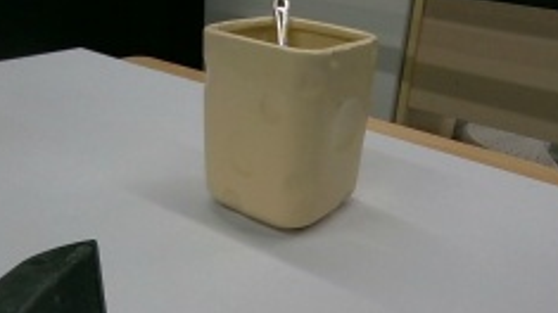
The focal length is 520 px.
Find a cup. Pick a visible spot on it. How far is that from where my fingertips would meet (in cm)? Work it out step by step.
Where the fingertips would meet: pixel (338, 257), depth ≈ 11.2 cm
Cup: pixel (288, 122), depth ≈ 27.2 cm
Ahead = object depth - fingertip depth = 27.2 - 11.2 = 16.0 cm
Right of the fingertips ≈ -1.4 cm
Down from the fingertips ≈ -6.2 cm
Straight-line distance = √(ahead² + right² + down²) = √(16.0² + (-1.4)² + (-6.2)²) = 17.2 cm
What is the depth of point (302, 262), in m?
0.289
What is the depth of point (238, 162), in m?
0.303
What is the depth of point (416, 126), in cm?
161.8
